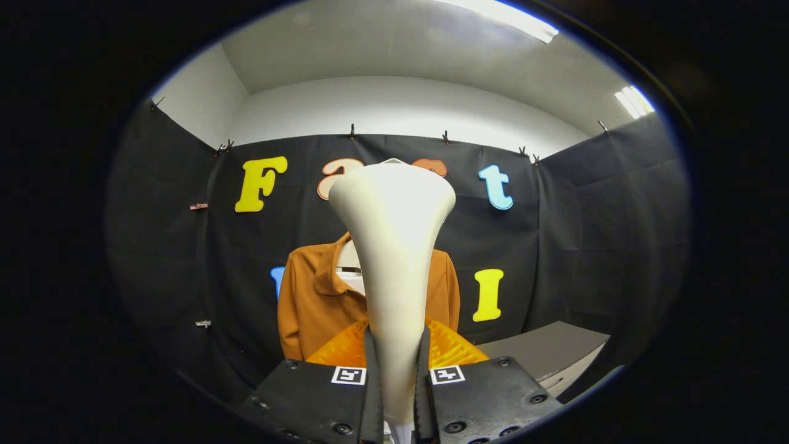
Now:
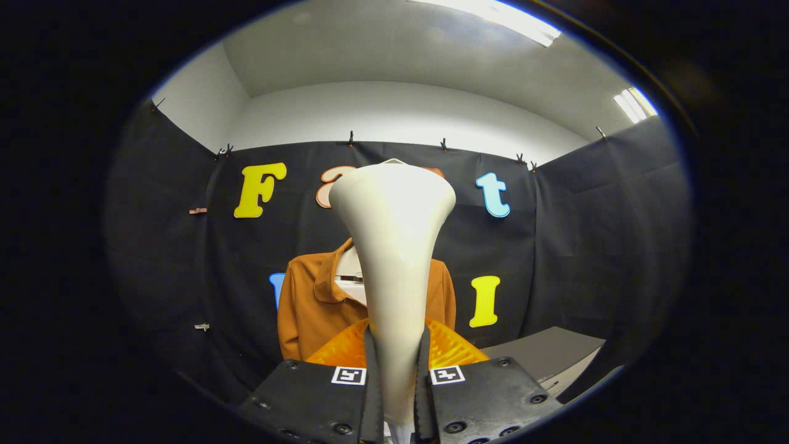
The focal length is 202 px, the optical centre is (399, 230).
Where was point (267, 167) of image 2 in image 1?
[268, 161]
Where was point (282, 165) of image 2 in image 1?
[283, 159]
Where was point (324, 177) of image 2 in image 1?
[325, 170]
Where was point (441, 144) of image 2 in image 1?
[443, 137]
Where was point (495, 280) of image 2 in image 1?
[499, 273]
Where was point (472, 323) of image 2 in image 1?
[475, 317]
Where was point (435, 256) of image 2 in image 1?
[438, 249]
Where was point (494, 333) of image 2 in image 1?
[497, 328]
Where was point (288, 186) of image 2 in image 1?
[289, 179]
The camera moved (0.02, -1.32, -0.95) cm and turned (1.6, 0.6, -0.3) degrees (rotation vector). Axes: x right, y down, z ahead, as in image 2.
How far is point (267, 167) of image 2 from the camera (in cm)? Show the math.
In image 1: (268, 161)
Lens distortion: too large to triangulate
Depth ~ 81.1 cm
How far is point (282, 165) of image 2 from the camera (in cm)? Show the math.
In image 1: (283, 159)
Lens distortion: too large to triangulate
Depth ~ 83.5 cm
